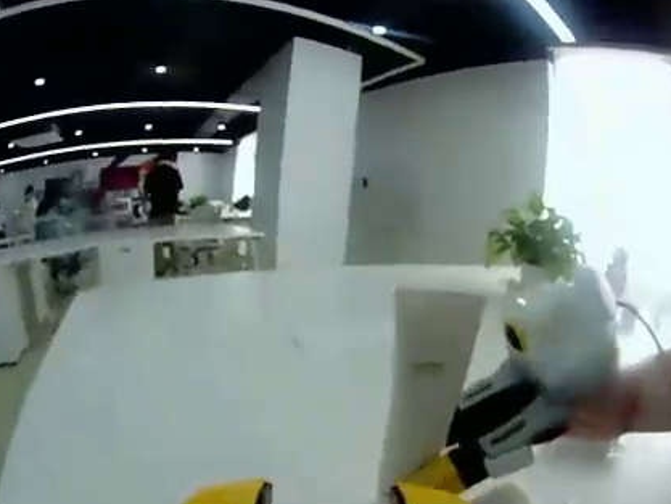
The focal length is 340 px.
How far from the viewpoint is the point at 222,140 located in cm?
544.9

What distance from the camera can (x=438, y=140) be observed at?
2827 millimetres

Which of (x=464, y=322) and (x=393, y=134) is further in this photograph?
(x=393, y=134)

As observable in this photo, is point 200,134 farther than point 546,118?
Yes

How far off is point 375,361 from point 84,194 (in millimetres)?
4951

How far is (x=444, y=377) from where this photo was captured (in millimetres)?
200

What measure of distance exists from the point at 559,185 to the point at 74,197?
544.1 cm

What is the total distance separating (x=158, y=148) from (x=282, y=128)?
3.667m

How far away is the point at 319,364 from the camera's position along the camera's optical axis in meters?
0.484

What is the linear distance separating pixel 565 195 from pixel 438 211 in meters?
1.134

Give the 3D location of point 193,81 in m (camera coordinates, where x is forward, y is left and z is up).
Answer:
(3.739, 1.753, 2.299)

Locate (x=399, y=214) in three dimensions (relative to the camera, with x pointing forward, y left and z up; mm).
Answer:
(3229, -610, 366)

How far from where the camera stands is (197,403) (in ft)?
1.161

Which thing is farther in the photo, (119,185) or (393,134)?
(119,185)

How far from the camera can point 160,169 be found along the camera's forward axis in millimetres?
3832

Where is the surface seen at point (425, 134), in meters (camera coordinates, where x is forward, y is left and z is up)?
(2.942, -0.807, 1.111)

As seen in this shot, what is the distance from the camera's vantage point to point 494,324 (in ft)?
2.416

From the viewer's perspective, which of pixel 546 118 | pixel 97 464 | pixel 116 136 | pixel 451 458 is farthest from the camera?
pixel 116 136

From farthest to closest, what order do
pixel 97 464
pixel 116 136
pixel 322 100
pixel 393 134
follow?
pixel 116 136 > pixel 393 134 > pixel 322 100 > pixel 97 464

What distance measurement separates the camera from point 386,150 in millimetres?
3359

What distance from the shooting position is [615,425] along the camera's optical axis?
0.168 metres

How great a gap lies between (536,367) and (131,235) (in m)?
2.695
